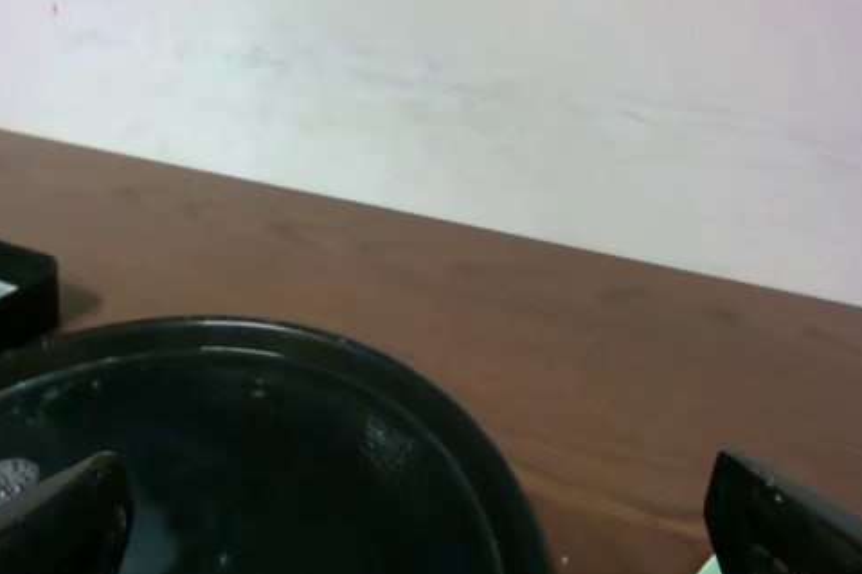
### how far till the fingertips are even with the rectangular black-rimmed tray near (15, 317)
About 260 mm

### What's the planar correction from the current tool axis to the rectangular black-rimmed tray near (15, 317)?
Left: 256 mm, then down: 101 mm

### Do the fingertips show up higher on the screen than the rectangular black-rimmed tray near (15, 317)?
No

